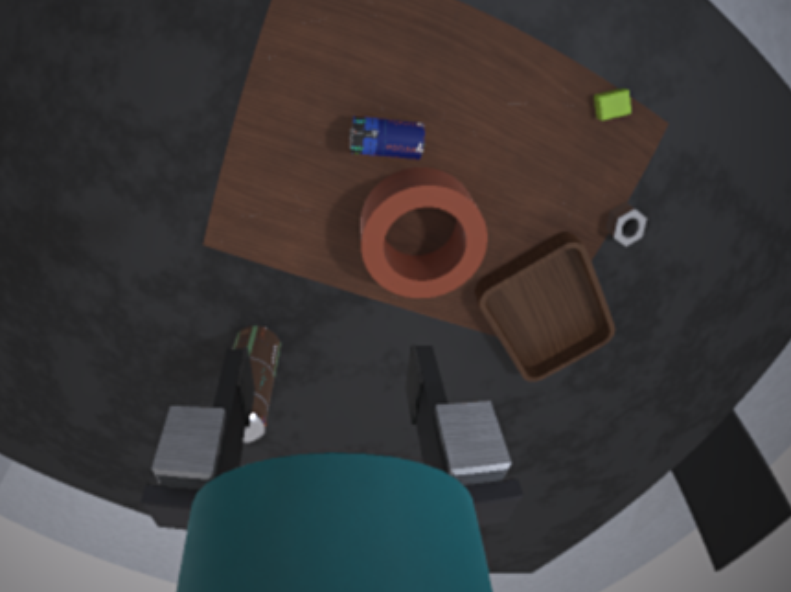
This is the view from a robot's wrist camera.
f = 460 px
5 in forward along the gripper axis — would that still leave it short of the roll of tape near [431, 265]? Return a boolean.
True
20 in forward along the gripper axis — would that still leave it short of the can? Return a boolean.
False
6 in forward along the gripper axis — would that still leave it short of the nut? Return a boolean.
True
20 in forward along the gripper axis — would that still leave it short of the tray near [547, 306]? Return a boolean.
False
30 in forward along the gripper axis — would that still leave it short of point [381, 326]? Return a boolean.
False
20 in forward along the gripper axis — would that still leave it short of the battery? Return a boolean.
False
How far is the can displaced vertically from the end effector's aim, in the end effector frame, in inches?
Down: 9.1 in.
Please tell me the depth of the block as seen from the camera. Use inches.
14.0 in.
